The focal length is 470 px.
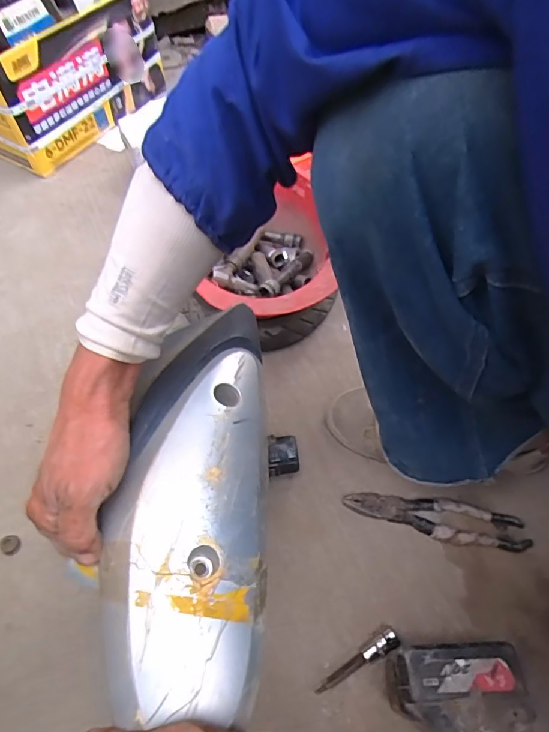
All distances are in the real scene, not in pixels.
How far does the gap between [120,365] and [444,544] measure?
16.50 inches

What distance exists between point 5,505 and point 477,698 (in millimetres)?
555

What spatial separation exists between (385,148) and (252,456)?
243 mm

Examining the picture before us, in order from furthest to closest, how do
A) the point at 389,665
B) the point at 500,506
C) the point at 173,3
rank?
1. the point at 173,3
2. the point at 500,506
3. the point at 389,665

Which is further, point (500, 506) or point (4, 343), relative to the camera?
point (4, 343)

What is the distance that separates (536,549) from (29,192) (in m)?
1.062

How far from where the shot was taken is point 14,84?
2.854 feet

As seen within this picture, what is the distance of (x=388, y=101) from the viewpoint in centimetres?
21.7

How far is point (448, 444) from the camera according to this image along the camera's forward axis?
45.3 cm

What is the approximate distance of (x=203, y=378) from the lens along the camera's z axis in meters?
0.406

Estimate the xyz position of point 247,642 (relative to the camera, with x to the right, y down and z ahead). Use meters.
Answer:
(-0.018, 0.188, 0.306)

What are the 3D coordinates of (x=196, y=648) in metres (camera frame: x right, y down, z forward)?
(-0.049, 0.179, 0.287)

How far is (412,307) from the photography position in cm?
29.6

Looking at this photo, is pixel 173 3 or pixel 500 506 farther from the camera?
pixel 173 3

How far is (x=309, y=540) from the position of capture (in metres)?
0.539

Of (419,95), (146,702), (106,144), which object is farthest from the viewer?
(106,144)

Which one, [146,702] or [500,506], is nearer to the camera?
[146,702]

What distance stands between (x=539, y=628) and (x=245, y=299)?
19.05 inches

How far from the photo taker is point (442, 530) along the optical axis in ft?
1.730

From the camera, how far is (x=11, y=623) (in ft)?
1.640

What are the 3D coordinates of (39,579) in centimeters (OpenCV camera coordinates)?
(-26.8, 24.5, 52.3)

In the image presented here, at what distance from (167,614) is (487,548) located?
0.393 meters

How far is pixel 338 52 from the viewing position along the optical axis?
0.209 metres
